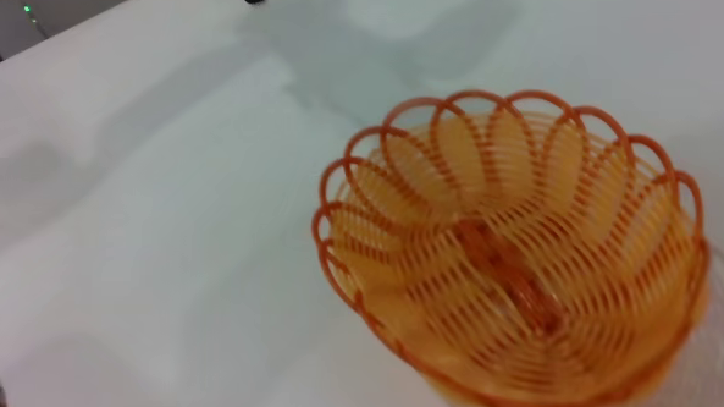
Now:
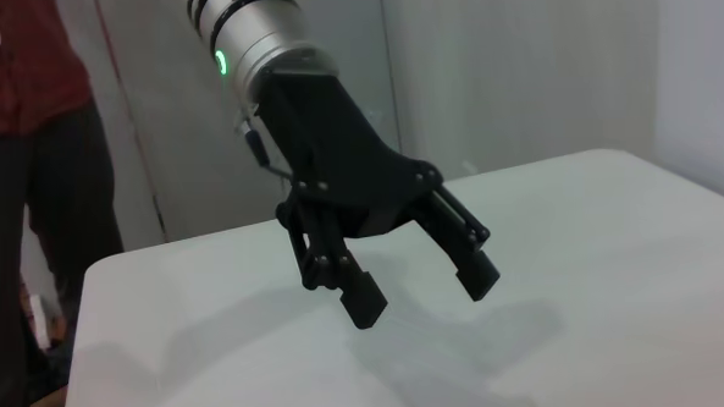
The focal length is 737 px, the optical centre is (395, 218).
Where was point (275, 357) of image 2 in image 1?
[148, 124]
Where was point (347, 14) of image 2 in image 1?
out of view
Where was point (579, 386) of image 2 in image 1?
[452, 76]
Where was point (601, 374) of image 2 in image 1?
[473, 59]
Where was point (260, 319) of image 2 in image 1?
[127, 92]
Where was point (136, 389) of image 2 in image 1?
[12, 187]
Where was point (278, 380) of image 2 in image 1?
[155, 145]
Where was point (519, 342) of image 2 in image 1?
[391, 50]
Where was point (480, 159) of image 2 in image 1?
out of view
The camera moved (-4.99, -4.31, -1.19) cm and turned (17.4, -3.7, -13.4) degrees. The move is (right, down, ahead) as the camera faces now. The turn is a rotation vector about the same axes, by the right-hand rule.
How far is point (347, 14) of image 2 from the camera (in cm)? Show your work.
Match in image 1: out of view, so can't triangulate
Depth by eye: about 188.5 cm
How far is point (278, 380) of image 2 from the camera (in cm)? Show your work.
Match in image 1: (155, 145)
Lens distortion: small
With the camera's turn undone = (155, 145) rotated by (-17.4, 3.7, 13.4) degrees = (202, 320)
Disparity in x = 202 - 278 = -76 px
Pixels from centre = 202 - 395 = -193 px
Depth = (focal length * move right - pixels from centre * move ahead) / disparity = (737 * (-4.99) - (-193) * (-1.19)) / (-76) = (-3677.63 - 229.67) / (-76) = -3907.3 / (-76) = 51.4 cm
